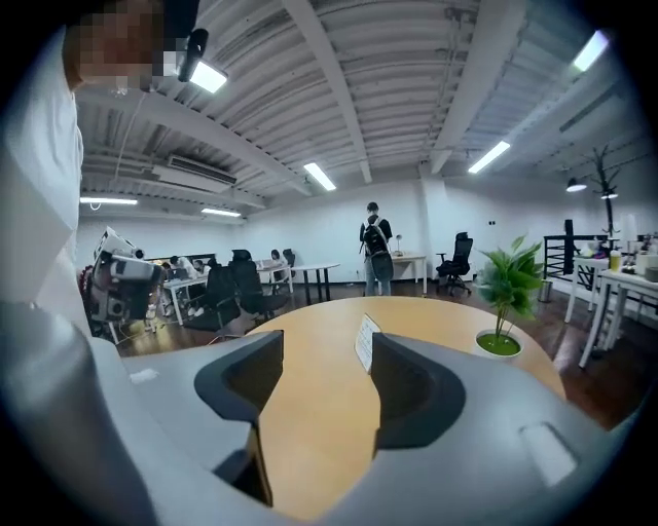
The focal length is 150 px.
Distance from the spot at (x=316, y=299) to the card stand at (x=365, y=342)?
2.98 metres
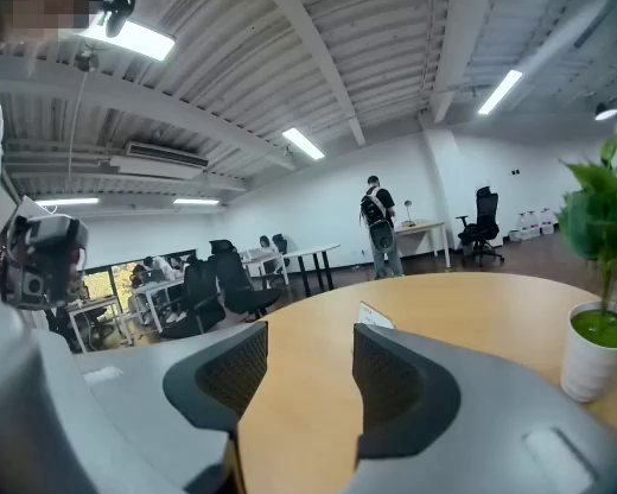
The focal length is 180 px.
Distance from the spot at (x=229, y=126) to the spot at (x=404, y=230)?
3.35 metres
